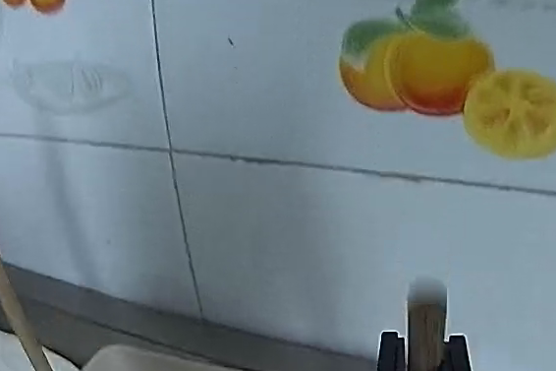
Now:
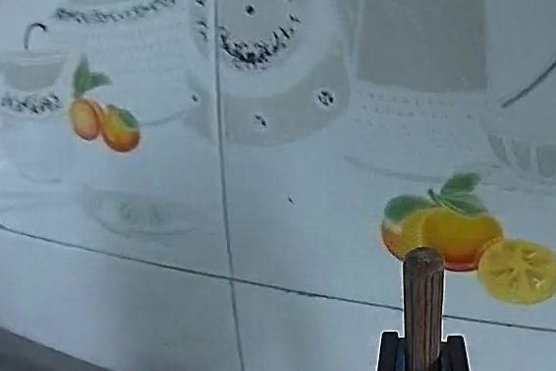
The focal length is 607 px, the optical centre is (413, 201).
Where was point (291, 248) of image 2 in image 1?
[234, 103]
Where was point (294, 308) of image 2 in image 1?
[242, 181]
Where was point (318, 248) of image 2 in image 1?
[266, 99]
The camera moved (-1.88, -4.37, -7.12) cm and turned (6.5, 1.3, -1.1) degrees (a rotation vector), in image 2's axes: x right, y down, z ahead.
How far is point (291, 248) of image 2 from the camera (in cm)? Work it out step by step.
Match in image 1: (234, 103)
Lens distortion: too large to triangulate
Depth ~ 34.7 cm
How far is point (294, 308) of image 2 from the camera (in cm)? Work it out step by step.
Match in image 1: (242, 181)
Lens distortion: small
Corrected for the turn = (242, 181) rotated by (-6.5, -1.3, 1.1) degrees = (226, 247)
Shift in x = 226 - 294 = -68 px
Pixels from centre = 226 - 413 = -187 px
Depth = (focal length * move right - pixels from centre * move ahead) / shift = (607 * (-1.88) - (-187) * (-7.12)) / (-68) = (-1141.16 - 1331.44) / (-68) = -2472.6 / (-68) = 36.4 cm
